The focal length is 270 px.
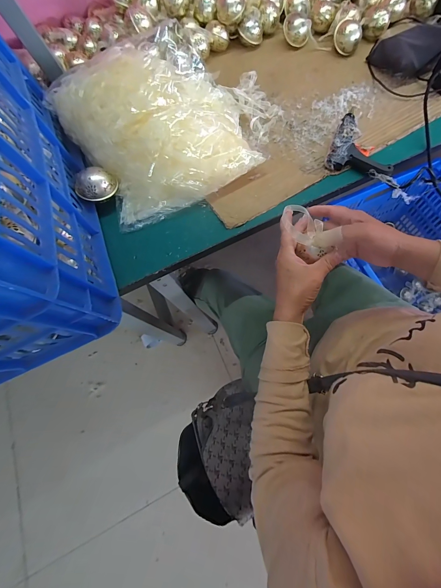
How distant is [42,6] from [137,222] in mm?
643

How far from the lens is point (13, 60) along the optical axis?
1.364ft

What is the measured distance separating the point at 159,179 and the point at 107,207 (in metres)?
0.122

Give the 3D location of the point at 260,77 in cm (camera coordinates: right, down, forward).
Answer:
(8.8, -47.4, 51.2)

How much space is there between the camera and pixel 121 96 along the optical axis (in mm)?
396

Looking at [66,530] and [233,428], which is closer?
[233,428]

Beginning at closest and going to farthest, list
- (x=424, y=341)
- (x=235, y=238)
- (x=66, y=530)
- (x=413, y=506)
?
1. (x=413, y=506)
2. (x=424, y=341)
3. (x=235, y=238)
4. (x=66, y=530)

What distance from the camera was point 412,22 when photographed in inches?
20.34

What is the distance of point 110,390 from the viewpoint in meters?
1.233

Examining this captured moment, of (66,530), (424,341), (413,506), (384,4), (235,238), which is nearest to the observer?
(413,506)

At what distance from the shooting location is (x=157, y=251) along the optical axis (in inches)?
17.20

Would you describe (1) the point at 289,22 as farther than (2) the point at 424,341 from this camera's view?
Yes

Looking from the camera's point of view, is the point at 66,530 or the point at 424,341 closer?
the point at 424,341

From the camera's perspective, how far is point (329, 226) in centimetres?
36.8

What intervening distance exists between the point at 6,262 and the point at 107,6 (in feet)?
2.549

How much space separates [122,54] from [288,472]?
61.6cm

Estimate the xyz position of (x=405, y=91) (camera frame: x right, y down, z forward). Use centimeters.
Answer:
(38.0, -41.9, 45.5)

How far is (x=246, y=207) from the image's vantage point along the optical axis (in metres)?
0.429

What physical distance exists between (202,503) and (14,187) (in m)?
0.570

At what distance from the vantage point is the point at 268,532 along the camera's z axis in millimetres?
265

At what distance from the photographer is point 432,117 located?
1.441 feet

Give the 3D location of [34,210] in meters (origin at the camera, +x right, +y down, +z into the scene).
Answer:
(-0.200, -0.098, 0.310)

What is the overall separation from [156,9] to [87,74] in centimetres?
30.7
